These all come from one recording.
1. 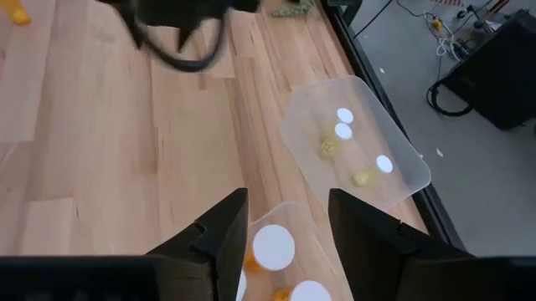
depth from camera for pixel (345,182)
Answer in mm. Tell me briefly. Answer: Roughly 425 mm.
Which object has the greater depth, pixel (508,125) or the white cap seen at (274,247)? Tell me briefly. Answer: Pixel (508,125) is further.
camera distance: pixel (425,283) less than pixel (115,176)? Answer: Yes
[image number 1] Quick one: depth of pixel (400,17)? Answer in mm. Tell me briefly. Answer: I'd estimate 2574 mm.
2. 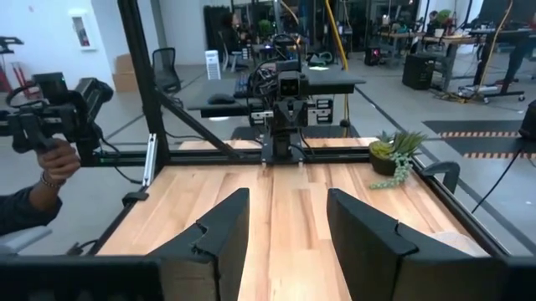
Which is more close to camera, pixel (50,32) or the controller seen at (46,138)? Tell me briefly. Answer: That's the controller seen at (46,138).
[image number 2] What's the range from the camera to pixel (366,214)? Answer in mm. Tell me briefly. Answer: I'd say 80 mm.
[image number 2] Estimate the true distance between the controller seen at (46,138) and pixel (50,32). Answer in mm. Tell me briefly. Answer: I'd say 5102 mm.
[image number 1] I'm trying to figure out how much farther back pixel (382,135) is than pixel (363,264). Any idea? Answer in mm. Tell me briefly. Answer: Roughly 343 mm.
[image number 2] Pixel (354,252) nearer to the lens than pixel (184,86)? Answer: Yes
